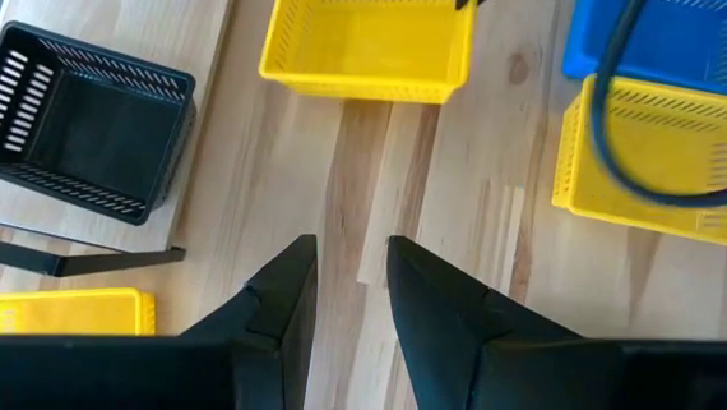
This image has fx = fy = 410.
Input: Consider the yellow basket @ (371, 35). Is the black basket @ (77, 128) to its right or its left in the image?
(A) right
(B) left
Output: B
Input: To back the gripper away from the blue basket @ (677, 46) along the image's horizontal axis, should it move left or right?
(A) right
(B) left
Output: B
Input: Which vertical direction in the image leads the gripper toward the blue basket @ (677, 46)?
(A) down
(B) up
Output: B
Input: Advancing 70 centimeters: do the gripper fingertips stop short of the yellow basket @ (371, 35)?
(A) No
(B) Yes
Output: A
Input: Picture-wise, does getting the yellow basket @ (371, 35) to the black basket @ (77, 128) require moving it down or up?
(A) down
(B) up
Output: A
